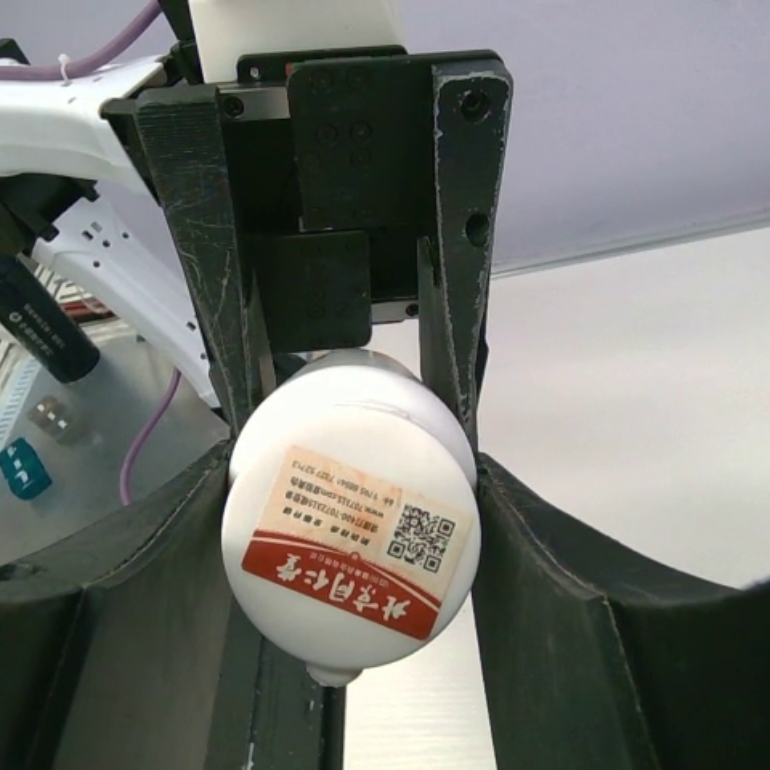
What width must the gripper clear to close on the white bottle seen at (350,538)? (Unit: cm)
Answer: 5.1 centimetres
